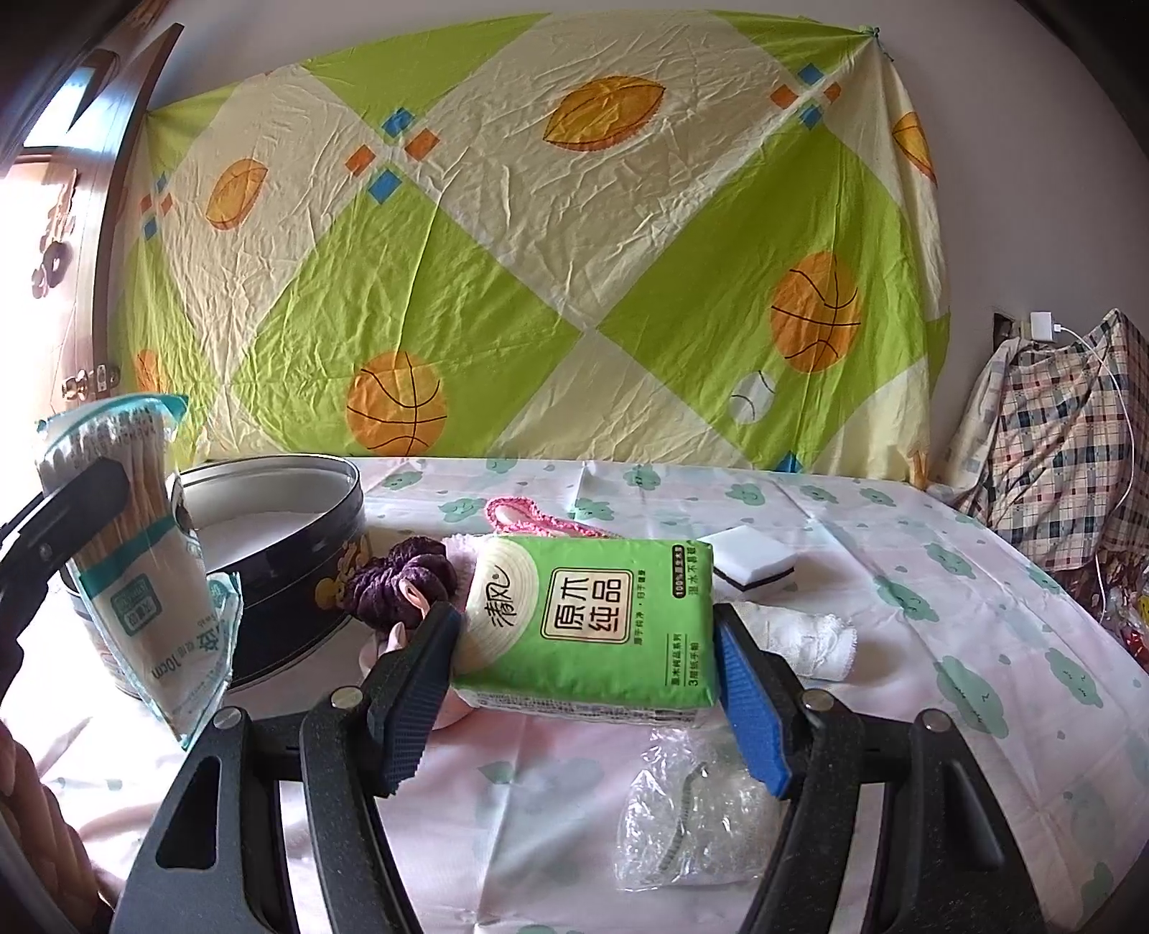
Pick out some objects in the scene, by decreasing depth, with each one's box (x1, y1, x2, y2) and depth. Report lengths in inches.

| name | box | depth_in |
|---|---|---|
| green basketball print curtain | [113, 11, 949, 481] | 17.4 |
| white sponge | [701, 525, 796, 593] | 10.8 |
| pink braided cord | [485, 496, 618, 538] | 8.9 |
| black round tin | [180, 455, 371, 688] | 7.7 |
| purple scrunchie | [341, 536, 457, 632] | 7.4 |
| white cloth roll | [732, 601, 857, 681] | 7.3 |
| clear plastic bag | [615, 714, 786, 891] | 4.5 |

